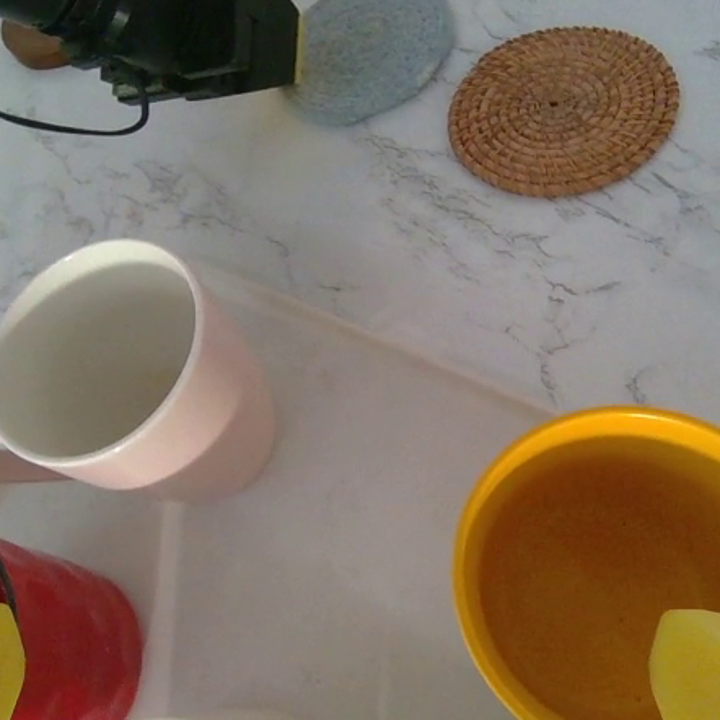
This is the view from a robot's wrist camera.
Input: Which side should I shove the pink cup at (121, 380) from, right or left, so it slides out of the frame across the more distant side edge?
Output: left
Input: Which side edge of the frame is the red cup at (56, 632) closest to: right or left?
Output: left
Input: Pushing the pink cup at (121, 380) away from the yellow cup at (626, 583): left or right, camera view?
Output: left
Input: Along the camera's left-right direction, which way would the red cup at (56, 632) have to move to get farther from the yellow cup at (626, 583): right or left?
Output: left
